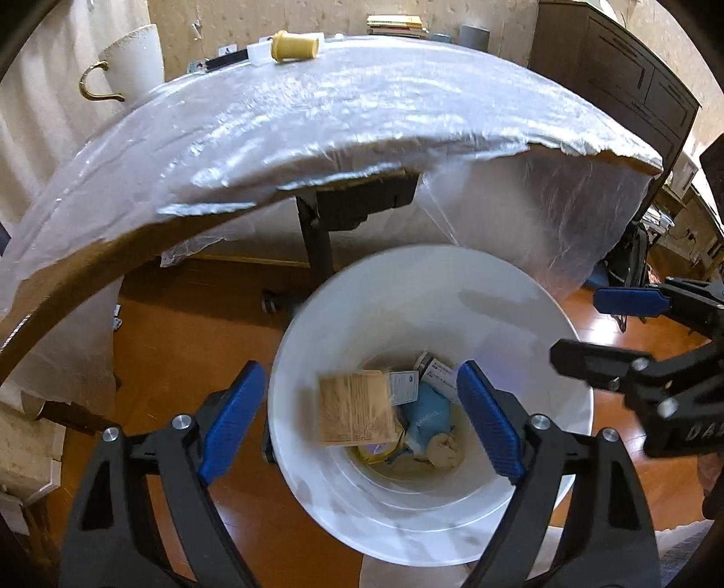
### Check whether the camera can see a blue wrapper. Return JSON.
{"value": true}

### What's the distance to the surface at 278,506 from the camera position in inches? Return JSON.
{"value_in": 26.5}

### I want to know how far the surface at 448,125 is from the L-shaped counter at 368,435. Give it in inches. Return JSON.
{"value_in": null}

